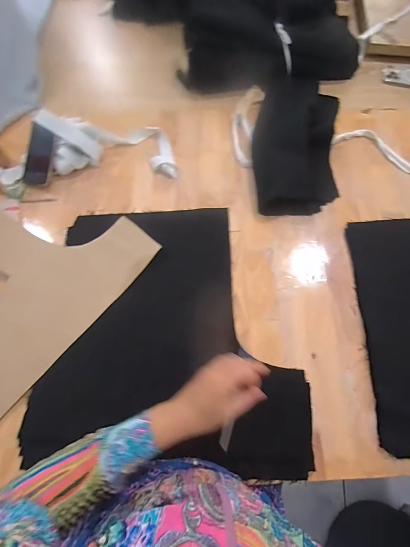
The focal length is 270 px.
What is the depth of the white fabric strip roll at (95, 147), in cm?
59.9
